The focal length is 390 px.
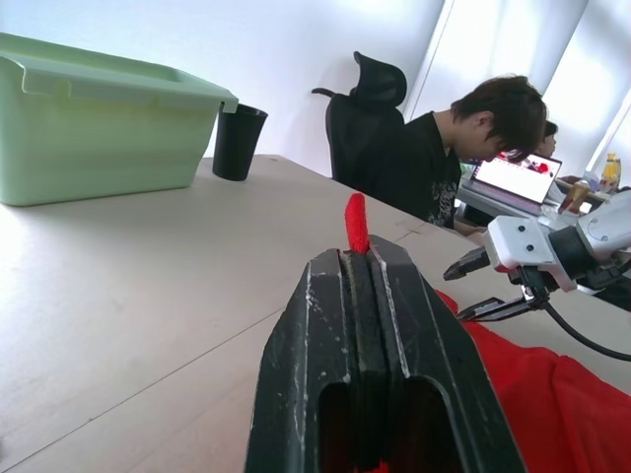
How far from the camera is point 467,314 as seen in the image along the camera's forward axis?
1.190ft

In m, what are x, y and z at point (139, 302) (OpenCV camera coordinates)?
(-0.133, 0.051, 0.290)

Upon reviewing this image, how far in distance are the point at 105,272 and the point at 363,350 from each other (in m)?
0.308

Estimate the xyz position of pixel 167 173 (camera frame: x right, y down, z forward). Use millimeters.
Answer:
(-180, -73, 467)

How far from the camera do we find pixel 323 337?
6.1 centimetres

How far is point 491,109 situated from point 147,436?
3.240 ft

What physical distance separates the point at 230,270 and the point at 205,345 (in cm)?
10.7

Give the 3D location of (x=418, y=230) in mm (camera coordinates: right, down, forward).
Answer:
(174, -8, 664)

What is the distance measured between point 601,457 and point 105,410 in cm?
31.6

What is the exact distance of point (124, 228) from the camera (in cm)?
38.6

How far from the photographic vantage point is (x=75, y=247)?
1.091 ft

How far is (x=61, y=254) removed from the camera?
1.043ft

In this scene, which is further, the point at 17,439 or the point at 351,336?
the point at 17,439

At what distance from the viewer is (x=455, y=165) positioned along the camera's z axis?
43.03 inches

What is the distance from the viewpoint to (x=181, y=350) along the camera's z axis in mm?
258

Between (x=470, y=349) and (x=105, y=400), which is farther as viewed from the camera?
(x=105, y=400)

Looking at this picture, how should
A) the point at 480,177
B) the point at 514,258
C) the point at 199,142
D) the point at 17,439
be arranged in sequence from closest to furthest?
the point at 17,439 < the point at 514,258 < the point at 199,142 < the point at 480,177

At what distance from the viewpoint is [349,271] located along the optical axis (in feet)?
0.254

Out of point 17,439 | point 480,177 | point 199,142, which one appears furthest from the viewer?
point 480,177

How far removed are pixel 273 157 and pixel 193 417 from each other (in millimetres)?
630

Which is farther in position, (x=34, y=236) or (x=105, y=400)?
(x=34, y=236)

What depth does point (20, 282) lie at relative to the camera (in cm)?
27.4

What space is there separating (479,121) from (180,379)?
0.942 meters
